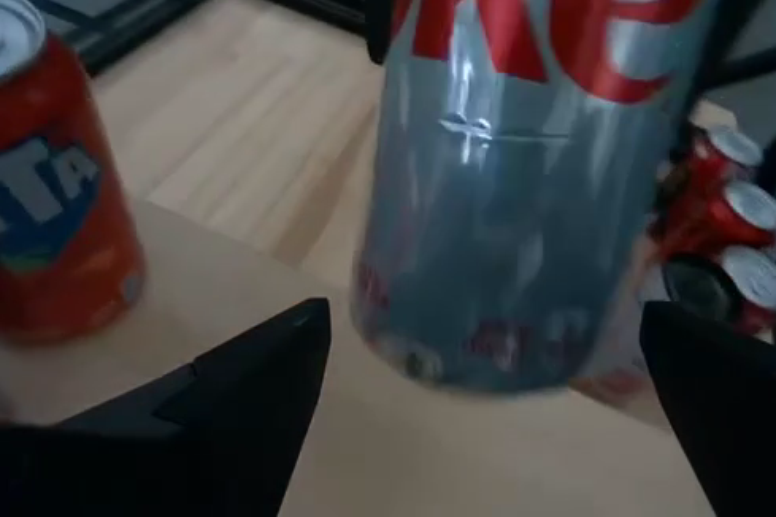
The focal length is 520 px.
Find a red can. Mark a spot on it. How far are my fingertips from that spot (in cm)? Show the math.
Where the fingertips would meet: at (492, 325), depth ≈ 11.0 cm
Red can: at (760, 279), depth ≈ 37.3 cm
Ahead = object depth - fingertip depth = 37.3 - 11.0 = 26.3 cm
Right of the fingertips ≈ 22.1 cm
Down from the fingertips ≈ 1.3 cm
Distance = sqrt(ahead^2 + right^2 + down^2) = sqrt(26.3^2 + 22.1^2 + 1.3^2) = 34.4 cm
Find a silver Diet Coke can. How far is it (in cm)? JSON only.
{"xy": [548, 40], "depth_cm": 8.6}
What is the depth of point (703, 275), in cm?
31.7
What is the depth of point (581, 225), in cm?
10.0
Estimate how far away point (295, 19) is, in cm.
64.3
